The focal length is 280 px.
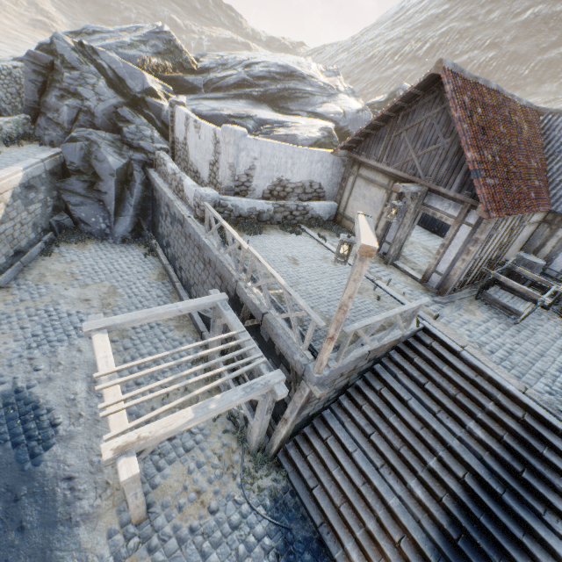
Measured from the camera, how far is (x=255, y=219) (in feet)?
36.2

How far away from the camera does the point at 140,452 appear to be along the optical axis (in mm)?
4551

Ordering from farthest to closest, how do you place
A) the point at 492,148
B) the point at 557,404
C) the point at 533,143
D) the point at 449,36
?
1. the point at 449,36
2. the point at 533,143
3. the point at 492,148
4. the point at 557,404

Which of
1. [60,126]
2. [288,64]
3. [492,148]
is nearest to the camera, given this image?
[492,148]

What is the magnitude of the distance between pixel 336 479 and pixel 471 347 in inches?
188

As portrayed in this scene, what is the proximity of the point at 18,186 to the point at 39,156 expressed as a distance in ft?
7.79

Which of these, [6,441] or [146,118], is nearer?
[6,441]

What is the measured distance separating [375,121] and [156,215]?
10780mm

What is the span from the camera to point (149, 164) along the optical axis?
47.4 ft

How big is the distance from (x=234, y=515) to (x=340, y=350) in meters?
4.44

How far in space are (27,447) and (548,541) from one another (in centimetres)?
1084

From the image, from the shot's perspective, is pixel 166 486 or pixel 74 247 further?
pixel 74 247

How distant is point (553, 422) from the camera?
5.90 m

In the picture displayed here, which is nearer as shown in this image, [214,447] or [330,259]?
[214,447]

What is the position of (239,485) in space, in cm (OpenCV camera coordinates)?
(-100, 490, 674)

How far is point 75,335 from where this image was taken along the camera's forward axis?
9.25 metres

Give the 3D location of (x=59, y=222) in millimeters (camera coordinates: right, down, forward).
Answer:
(-10683, -2814, 13539)

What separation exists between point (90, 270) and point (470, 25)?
113 meters

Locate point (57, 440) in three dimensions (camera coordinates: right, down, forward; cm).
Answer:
(-538, 384, 677)

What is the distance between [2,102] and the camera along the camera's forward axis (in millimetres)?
14133

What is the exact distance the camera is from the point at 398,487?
6184 mm

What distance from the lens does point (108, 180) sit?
13609mm

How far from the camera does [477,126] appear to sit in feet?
25.6
